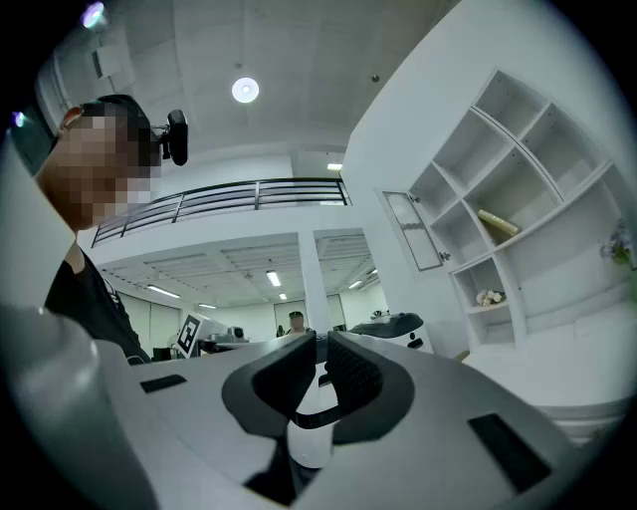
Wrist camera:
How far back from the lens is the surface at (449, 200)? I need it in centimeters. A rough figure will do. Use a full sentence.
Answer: The estimated depth of the surface at (449, 200) from the camera is 87 cm.
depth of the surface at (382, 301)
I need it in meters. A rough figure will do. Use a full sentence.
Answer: The depth of the surface at (382, 301) is 6.46 m.
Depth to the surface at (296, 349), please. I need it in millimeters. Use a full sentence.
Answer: Looking through the camera, the surface at (296, 349) is about 82 mm away.
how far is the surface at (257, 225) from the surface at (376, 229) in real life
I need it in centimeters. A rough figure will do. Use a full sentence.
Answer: The Euclidean distance from the surface at (376, 229) to the surface at (257, 225) measures 168 cm.
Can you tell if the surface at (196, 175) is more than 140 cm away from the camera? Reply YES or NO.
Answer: YES
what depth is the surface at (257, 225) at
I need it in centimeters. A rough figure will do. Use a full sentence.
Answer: The estimated depth of the surface at (257, 225) from the camera is 205 cm.
